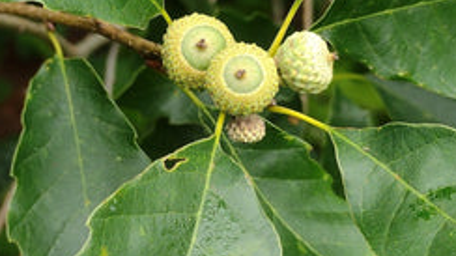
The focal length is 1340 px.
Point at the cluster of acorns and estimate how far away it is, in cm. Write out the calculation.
Location: (242, 70)
Edge pixels: (161, 55), (329, 83)
Size in pixels = sqrt((329 - 161)**2 + (83 - 55)**2) = 170 px
True size ~ 2.9 cm
Depth = focal length * true size / size in pixels = 1340 * 2.9 / 170 = 22.9 cm
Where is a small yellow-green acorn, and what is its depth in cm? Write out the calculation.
Location: (242, 79)
Edge pixels: (225, 111), (258, 47)
Size in pixels = sqrt((258 - 225)**2 + (111 - 47)**2) = 72 px
True size ~ 1.2 cm
Depth = focal length * true size / size in pixels = 1340 * 1.2 / 72 = 22.3 cm
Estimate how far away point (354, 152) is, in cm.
23.4
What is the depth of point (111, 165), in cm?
25.2
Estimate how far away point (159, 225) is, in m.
0.222
